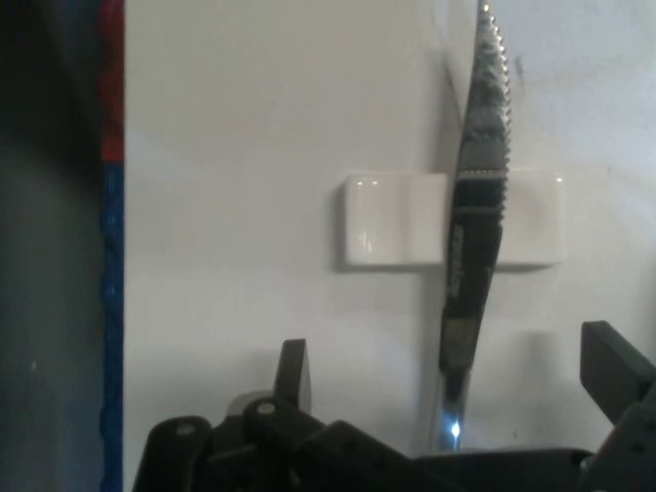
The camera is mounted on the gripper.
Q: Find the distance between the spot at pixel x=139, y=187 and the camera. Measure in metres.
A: Looks like 0.235 metres.
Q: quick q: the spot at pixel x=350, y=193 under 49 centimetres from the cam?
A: Yes.
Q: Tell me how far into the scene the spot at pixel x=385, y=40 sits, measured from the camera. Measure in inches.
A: Looks like 9.0 inches.
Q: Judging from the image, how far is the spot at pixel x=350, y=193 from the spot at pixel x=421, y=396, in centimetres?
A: My estimate is 7.6 centimetres.
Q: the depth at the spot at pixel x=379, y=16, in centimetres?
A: I'd say 22.9 centimetres.
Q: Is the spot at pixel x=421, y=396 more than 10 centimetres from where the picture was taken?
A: Yes.
